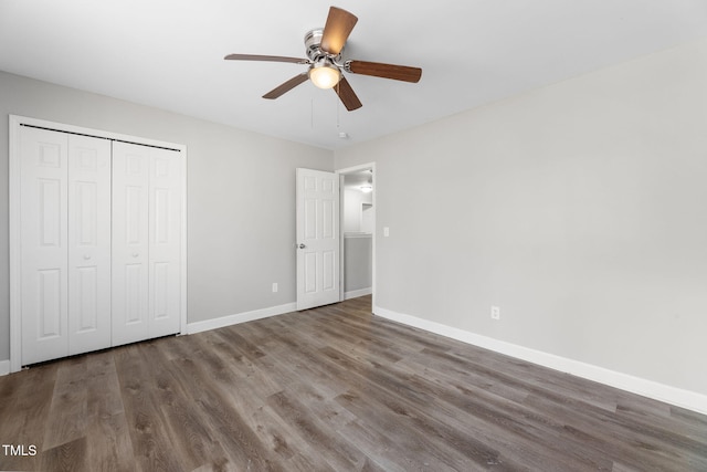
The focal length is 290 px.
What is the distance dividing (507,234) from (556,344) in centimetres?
103

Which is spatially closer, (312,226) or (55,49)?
(55,49)

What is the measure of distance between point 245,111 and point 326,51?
1.78 metres

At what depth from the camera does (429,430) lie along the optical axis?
1.73m

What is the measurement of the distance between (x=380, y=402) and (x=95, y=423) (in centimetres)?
180

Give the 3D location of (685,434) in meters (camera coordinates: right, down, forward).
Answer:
(1.96, 1.18, 1.69)

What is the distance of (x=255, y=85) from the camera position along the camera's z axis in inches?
101

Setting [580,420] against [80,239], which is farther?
[80,239]

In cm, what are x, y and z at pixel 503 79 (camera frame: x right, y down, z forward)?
(128, -134, 244)

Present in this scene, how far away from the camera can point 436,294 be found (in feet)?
11.0

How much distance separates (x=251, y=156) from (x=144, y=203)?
1.35 meters

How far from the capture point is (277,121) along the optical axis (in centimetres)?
341

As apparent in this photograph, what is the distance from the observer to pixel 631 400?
2.03 meters

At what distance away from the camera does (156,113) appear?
3.09m

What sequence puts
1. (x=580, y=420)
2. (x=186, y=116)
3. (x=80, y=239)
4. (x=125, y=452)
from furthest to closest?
(x=186, y=116)
(x=80, y=239)
(x=580, y=420)
(x=125, y=452)

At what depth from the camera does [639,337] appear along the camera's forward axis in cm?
212

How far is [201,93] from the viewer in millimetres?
2729

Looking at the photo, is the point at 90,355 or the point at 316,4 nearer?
the point at 316,4

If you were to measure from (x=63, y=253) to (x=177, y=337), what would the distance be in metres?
1.32

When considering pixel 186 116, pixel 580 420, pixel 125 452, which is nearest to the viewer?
pixel 125 452

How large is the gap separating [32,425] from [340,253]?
11.6ft

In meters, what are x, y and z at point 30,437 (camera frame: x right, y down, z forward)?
(-1.86, 1.16, 1.65)

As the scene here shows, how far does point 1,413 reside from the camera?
72.8 inches
